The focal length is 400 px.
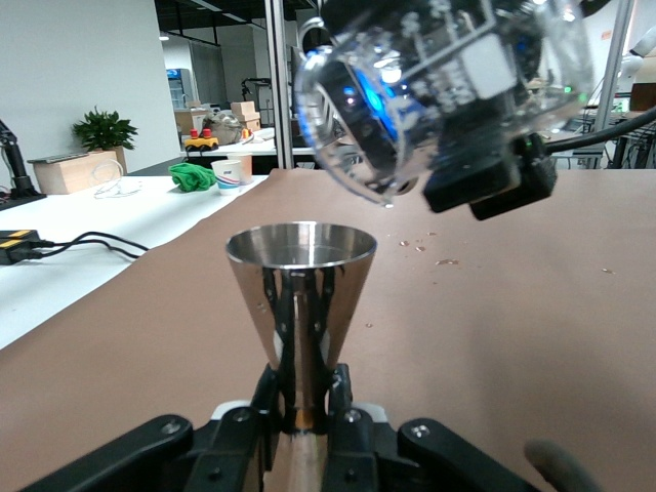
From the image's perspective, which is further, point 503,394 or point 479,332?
point 479,332

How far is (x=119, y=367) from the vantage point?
0.37 metres

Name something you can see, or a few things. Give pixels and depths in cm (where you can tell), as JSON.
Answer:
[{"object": "clear beaker", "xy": [411, 101]}, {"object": "steel cone cup", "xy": [301, 297], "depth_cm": 10.4}]

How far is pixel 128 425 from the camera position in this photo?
0.30m

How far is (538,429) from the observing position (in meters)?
0.29

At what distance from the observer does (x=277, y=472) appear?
0.555 ft

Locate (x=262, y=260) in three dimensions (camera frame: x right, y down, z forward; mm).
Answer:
(-22, 3, 130)

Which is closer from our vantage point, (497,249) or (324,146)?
(324,146)

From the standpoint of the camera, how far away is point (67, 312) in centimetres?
47.7

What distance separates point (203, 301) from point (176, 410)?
0.18m

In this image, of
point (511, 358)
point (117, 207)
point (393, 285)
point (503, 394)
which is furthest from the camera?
point (117, 207)

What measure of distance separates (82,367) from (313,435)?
0.34 meters

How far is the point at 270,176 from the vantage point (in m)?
1.20

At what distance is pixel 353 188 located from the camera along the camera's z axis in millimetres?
189

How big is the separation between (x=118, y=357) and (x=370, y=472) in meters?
0.38

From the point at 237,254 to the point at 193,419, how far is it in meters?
0.24

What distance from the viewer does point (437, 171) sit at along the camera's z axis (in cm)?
18.0

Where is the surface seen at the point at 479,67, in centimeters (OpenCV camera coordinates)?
(5.8, -7.1, 15.3)
